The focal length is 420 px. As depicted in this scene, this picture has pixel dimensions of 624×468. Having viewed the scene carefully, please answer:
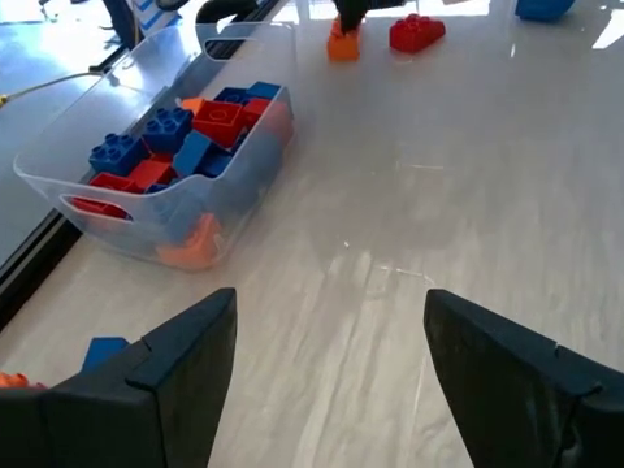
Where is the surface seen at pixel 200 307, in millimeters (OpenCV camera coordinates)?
(-25, 16, 92)

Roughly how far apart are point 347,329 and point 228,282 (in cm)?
8.6

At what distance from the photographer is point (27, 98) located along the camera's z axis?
2391 mm

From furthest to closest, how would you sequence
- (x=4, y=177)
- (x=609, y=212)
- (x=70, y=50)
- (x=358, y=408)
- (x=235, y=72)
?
(x=70, y=50)
(x=4, y=177)
(x=235, y=72)
(x=609, y=212)
(x=358, y=408)

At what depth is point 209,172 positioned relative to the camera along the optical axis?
298mm

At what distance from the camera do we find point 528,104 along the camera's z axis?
0.35 meters

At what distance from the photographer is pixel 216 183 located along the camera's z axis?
25.0cm

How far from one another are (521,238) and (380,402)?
0.441 feet

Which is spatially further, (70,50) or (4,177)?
(70,50)

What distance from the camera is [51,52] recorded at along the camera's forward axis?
2.77 meters

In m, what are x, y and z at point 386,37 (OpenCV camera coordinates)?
(0.078, -0.209, 0.453)

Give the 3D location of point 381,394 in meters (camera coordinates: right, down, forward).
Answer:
(0.035, 0.082, 0.216)

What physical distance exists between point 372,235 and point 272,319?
8.7 cm

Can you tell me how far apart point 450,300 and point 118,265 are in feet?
0.87

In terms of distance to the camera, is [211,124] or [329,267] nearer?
[329,267]

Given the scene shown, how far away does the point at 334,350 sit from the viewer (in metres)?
0.23

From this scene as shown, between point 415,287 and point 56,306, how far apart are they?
24.3cm

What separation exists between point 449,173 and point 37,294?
312 mm

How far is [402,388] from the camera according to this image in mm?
217

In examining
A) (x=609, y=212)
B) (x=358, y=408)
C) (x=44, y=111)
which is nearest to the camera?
(x=358, y=408)

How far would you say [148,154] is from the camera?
327mm

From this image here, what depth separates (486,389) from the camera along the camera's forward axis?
0.261ft

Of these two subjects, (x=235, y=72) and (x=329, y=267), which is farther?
(x=235, y=72)
